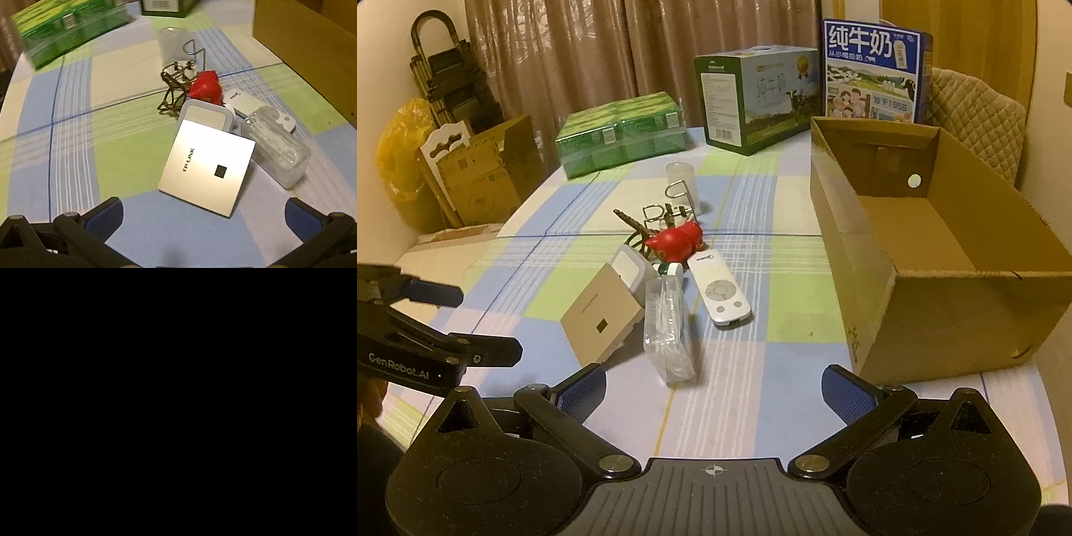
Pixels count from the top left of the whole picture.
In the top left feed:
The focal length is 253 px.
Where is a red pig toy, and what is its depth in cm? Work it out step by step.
Pixel: (206, 87)
Opposite edges: (193, 82), (222, 89)
Size in pixels = √((222 - 193)² + (89 - 82)²) = 30 px
True size ≈ 4.4 cm
Distance = focal length · true size / size in pixels = 253 · 4.4 / 30 = 37.1 cm
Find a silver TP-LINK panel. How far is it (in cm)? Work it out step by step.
Pixel: (208, 172)
Opposite edges: (193, 205), (220, 130)
Size in pixels = √((220 - 193)² + (205 - 130)²) = 80 px
True size ≈ 8.9 cm
Distance = focal length · true size / size in pixels = 253 · 8.9 / 80 = 28.1 cm
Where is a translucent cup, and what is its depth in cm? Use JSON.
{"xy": [172, 45], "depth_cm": 40.6}
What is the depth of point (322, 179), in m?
0.29
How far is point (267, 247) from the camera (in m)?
0.24
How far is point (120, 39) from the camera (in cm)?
52.3
